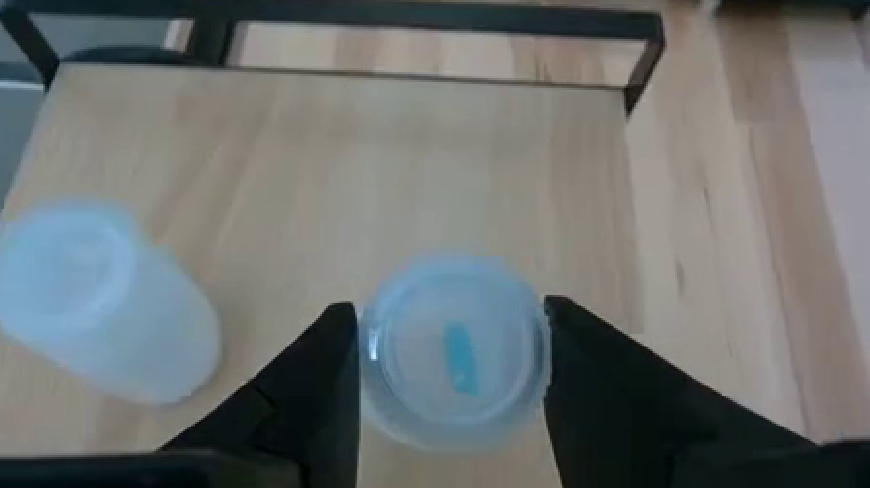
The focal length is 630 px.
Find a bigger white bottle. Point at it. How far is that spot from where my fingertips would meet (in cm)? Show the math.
Where the fingertips would meet: pixel (443, 334), depth ≈ 11.0 cm
Bigger white bottle: pixel (94, 297), depth ≈ 12.1 cm
Forward = object depth − fingertip depth = 12.1 − 11.0 = 1.1 cm
Right of the fingertips ≈ -6.6 cm
Down from the fingertips ≈ -0.5 cm
Straight-line distance = √(forward² + right² + down²) = √(1.1² + (-6.6)² + (-0.5)²) = 6.7 cm
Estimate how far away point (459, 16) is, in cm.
18.0
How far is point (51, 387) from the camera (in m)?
0.172
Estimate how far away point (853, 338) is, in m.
0.316
